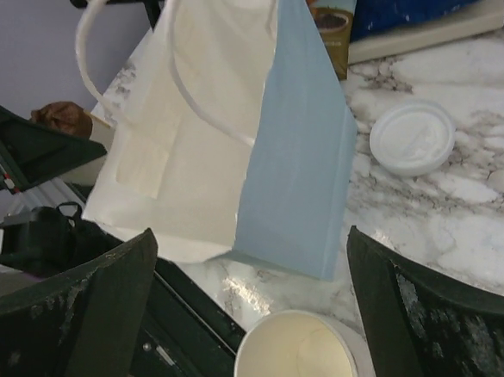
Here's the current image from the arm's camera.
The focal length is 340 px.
> Taking x as the pixel column, increasing rightward, which object would argmin over x return: the white lid or the takeout coffee cup?
the takeout coffee cup
> If the arms must not cross, with one working from the image's left and the other from its right, which object goes to the left arm, the white lid or the takeout coffee cup?
the takeout coffee cup
